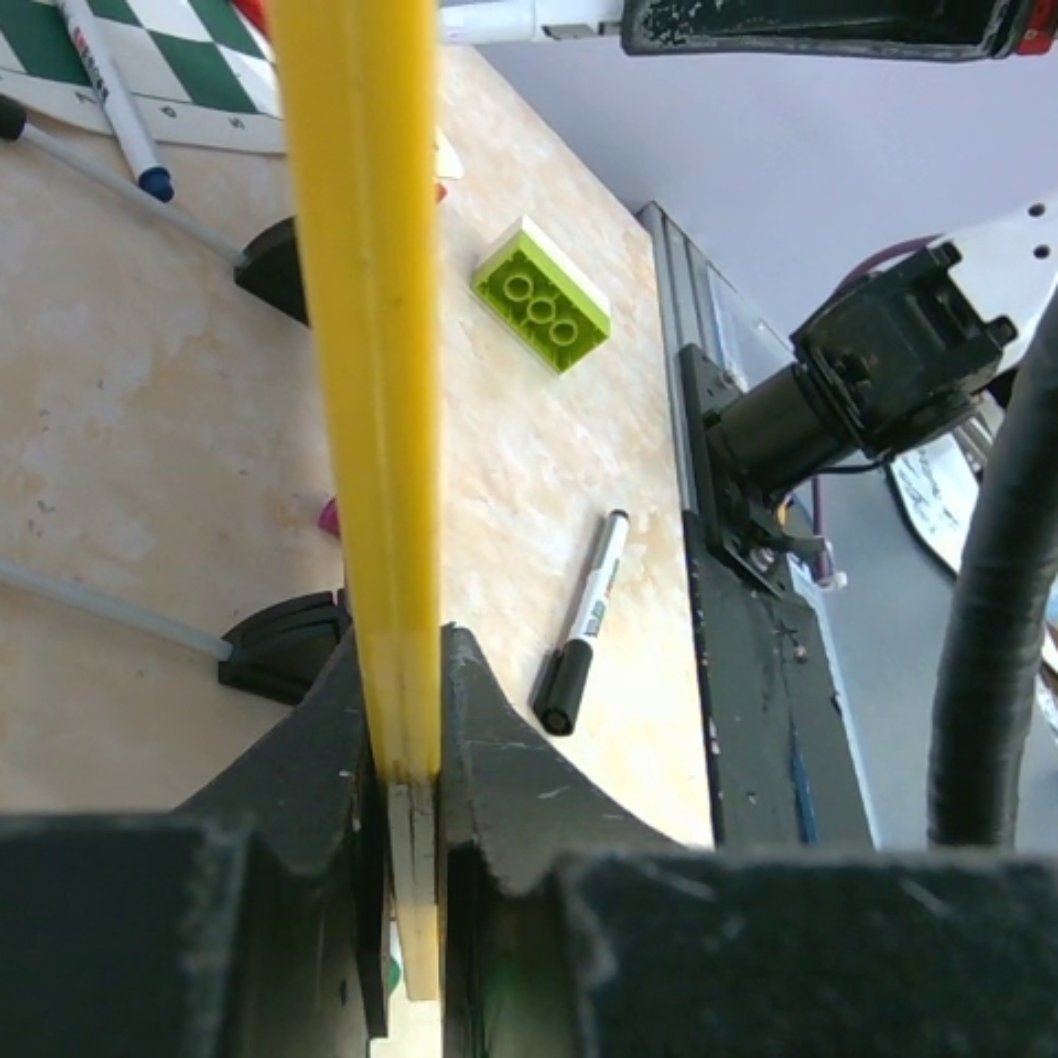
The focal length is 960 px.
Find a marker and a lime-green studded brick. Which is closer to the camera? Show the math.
Marker: at (100, 65), depth ≈ 31.5 cm
Lime-green studded brick: at (534, 287), depth ≈ 46.2 cm
Comparison: 31.5 < 46.2
Closer to the camera: marker
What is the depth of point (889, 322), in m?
0.474
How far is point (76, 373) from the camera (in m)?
0.252
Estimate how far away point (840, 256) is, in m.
0.808
